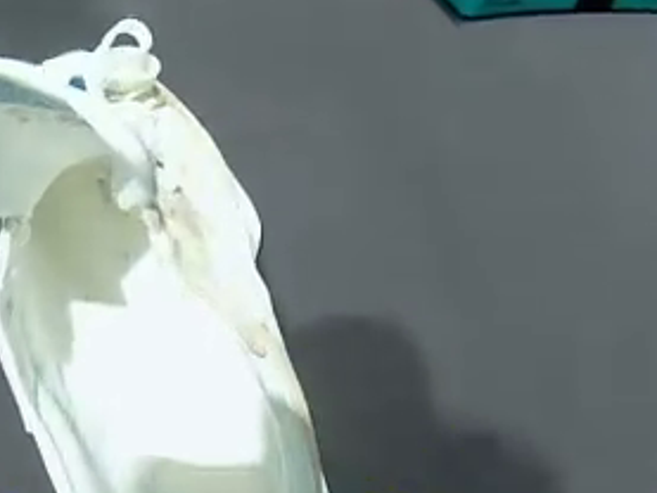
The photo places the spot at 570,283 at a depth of 263 mm.
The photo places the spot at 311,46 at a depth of 314 mm.
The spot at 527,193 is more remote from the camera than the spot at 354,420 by 62 mm.
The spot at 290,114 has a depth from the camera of 288 mm.
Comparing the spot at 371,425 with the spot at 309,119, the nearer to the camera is the spot at 371,425.
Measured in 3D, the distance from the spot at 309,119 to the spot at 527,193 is 134 mm.
